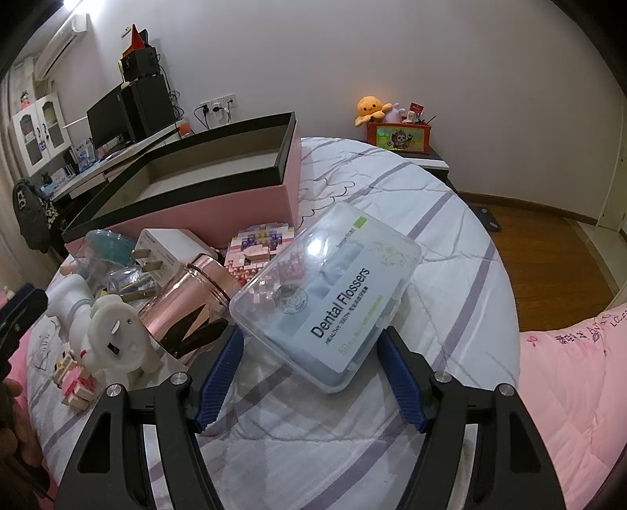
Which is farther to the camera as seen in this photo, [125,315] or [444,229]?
[444,229]

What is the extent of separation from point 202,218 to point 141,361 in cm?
11.3

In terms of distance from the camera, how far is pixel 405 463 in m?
0.070

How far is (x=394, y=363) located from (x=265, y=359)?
6.4 centimetres

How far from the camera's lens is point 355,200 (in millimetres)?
208

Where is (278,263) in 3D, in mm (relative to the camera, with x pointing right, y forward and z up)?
(-13, 107, 2)

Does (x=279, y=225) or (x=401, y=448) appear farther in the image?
(x=279, y=225)

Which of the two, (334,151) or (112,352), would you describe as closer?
(112,352)

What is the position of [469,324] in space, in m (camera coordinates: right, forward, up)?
(0.089, 0.111, -0.031)

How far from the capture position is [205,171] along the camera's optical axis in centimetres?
32.0

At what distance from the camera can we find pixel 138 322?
0.111 meters

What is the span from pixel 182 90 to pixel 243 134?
1343 millimetres

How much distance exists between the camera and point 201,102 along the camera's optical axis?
111.6 cm

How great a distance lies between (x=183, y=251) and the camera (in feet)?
0.449

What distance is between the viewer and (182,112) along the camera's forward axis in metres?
1.157

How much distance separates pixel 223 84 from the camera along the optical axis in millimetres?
1042

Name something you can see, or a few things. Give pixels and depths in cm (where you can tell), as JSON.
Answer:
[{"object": "white plug", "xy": [164, 246], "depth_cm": 12.2}, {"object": "pink quilt", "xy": [568, 385]}, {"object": "copper cup", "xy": [188, 290], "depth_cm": 11.0}]

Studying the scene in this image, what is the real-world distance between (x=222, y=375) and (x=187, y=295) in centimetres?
4.6
